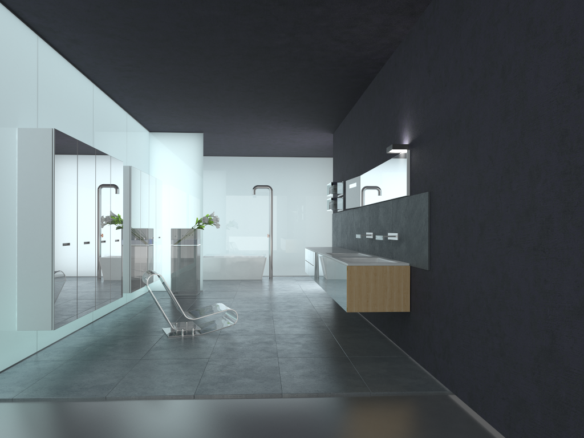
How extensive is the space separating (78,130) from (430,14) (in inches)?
200

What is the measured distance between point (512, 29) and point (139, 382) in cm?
432

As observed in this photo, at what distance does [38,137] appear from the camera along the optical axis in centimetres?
553

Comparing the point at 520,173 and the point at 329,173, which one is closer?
the point at 520,173

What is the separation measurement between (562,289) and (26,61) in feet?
19.1

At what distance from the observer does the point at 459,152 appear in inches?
173

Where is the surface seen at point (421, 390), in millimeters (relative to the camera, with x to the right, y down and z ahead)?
(1184, 1470, 4634)

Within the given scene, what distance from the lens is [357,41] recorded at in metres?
6.22

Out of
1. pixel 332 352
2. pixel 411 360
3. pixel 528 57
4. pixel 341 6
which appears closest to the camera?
pixel 528 57

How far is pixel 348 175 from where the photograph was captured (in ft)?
33.1

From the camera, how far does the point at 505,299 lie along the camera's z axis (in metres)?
3.56

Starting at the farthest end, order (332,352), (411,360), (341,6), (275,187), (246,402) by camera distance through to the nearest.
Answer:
1. (275,187)
2. (332,352)
3. (411,360)
4. (341,6)
5. (246,402)

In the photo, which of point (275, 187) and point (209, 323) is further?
point (275, 187)

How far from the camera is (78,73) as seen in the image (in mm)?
7374

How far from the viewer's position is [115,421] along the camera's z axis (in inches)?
154

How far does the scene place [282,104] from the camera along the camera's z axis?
9330mm

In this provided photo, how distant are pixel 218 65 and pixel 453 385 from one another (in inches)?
204

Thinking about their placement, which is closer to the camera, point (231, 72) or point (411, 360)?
point (411, 360)

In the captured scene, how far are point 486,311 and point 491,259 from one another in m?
0.41

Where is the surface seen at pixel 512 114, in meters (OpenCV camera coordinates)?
(1.51, -0.79, 3.46)

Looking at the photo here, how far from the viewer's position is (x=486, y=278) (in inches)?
152

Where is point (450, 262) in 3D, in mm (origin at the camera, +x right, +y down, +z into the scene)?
(1441, 297, 4603)

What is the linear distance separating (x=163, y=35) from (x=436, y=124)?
11.1 ft
